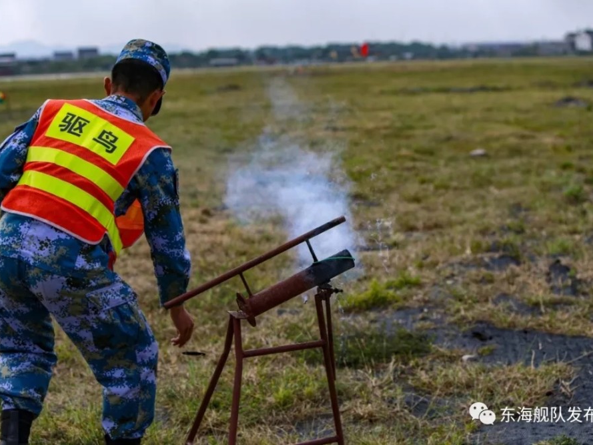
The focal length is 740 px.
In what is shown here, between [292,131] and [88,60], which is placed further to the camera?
[88,60]

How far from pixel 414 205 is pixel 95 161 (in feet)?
21.5

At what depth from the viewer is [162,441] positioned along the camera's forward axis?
353 cm

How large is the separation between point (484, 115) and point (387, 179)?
36.0 feet

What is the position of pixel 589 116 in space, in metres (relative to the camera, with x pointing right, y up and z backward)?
(7.52, 2.72, -19.01)

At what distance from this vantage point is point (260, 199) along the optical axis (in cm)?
936

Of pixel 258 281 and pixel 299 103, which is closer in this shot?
pixel 258 281

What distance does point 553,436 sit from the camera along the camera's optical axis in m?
3.48

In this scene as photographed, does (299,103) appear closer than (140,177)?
No

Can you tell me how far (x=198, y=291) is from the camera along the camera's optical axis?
263 cm

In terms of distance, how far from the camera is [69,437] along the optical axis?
3.59 metres

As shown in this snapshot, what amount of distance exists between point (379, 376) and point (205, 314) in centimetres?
167

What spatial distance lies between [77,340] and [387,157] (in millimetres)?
10026

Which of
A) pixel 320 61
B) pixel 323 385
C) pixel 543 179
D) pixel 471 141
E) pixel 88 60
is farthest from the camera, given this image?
pixel 88 60

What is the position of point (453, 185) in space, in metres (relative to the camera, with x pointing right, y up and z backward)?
(2.12, 0.49, -9.95)

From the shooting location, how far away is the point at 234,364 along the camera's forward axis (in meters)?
4.54

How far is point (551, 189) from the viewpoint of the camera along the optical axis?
9483mm

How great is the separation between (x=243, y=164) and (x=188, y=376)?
846 cm

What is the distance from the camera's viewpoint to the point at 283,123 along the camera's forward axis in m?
18.8

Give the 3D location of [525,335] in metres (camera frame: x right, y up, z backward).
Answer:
(1.49, -0.74, -4.81)

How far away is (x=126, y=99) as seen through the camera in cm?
285

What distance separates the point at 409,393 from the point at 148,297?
8.37 feet

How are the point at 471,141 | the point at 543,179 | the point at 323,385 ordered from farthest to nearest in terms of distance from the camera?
the point at 471,141
the point at 543,179
the point at 323,385
